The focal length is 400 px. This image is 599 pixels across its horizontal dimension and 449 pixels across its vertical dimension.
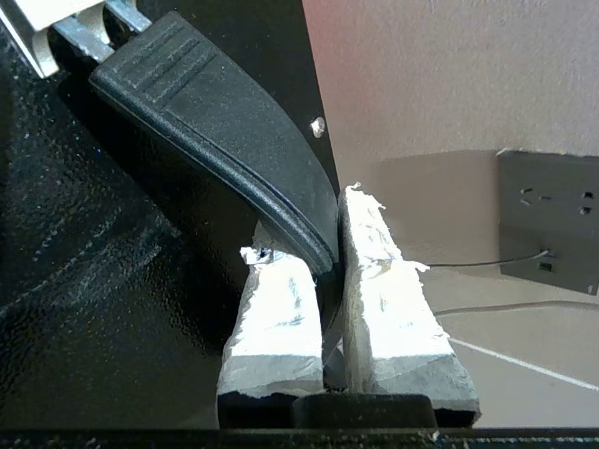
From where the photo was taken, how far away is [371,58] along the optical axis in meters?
0.337

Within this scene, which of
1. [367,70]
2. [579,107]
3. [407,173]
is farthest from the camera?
[407,173]

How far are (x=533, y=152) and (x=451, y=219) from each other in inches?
4.62

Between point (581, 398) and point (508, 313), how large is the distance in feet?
0.582

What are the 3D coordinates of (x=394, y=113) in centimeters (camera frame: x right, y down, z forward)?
(8.6, -10.1, 36.8)

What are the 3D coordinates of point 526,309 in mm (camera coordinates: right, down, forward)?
(276, 104, 493)

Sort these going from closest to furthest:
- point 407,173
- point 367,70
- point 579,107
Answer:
point 579,107
point 367,70
point 407,173

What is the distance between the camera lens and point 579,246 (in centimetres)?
38.1

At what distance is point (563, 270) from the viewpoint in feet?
1.356

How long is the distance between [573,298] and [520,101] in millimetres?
256

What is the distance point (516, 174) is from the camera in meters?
0.355

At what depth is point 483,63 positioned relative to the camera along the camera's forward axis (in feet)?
0.983

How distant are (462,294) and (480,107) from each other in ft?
0.926

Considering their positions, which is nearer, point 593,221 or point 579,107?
point 579,107

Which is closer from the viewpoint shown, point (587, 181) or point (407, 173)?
point (587, 181)

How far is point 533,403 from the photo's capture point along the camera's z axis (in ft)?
1.884

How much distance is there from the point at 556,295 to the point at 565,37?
297mm

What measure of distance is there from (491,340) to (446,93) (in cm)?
40.6

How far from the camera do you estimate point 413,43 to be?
0.312m

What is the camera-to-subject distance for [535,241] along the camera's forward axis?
402 mm

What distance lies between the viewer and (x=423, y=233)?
0.471 m

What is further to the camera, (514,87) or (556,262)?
(556,262)

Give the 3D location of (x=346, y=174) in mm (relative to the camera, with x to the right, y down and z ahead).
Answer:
(53, -56, 457)
